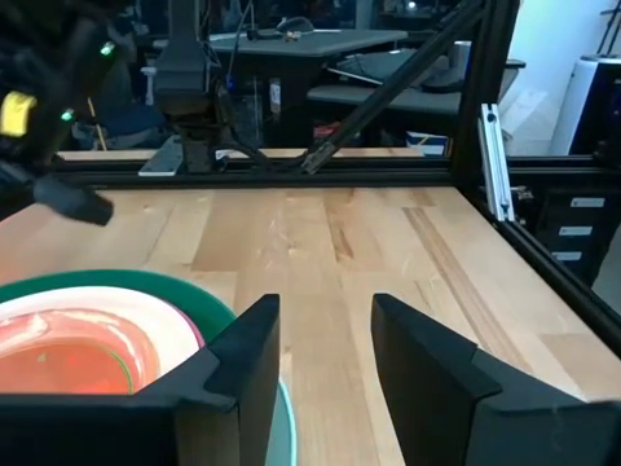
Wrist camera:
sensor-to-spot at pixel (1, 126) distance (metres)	0.250
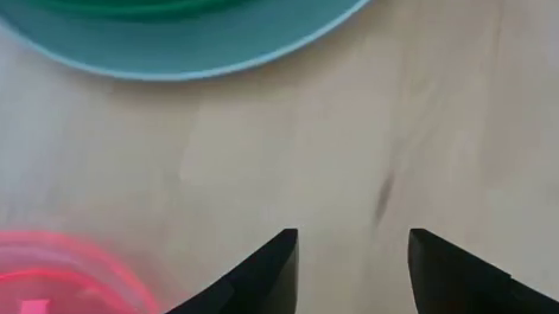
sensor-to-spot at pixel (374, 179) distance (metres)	0.183
